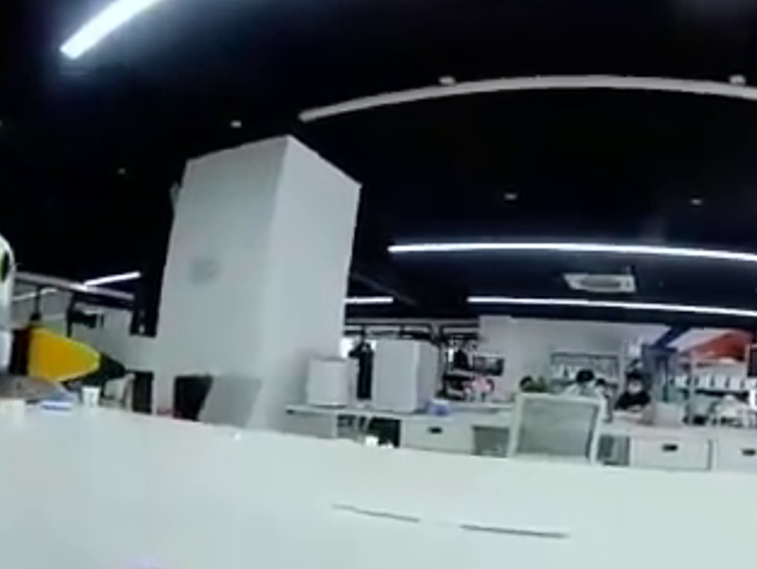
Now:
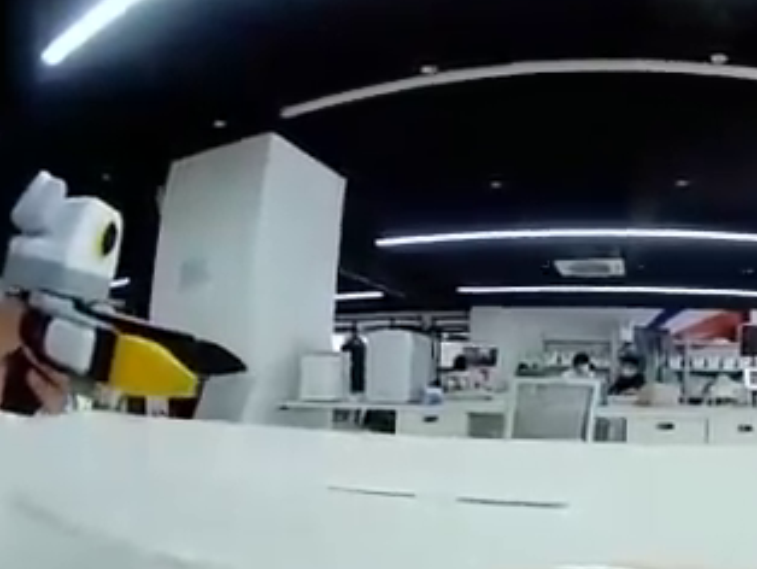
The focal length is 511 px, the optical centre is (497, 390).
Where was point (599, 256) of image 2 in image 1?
[609, 272]
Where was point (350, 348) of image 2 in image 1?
[358, 354]
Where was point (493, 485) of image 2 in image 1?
[494, 510]
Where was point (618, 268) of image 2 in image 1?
[628, 284]
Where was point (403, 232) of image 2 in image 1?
[416, 239]
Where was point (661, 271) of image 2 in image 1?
[672, 288]
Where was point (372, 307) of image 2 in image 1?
[382, 312]
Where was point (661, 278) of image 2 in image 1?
[671, 295]
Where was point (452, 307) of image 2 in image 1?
[461, 315]
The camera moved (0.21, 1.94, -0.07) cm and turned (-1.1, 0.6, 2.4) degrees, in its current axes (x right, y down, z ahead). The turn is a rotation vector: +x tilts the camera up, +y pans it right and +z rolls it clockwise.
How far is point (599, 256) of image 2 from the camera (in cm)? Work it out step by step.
Match in image 1: (609, 272)
Lens distortion: small
Without the rotation = (609, 272) rotated by (1.1, -0.6, -2.4) degrees = (599, 257)
Shift in y = 257 - 256 = 1 px, too small to triangulate
Depth by eye: about 509.7 cm
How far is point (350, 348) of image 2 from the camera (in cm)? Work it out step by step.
Match in image 1: (358, 354)
Lens distortion: small
Without the rotation = (358, 354) rotated by (1.1, -0.6, -2.4) degrees = (350, 350)
Shift in y = 350 - 348 = 2 px, too small to triangulate
Depth by eye: about 313.3 cm
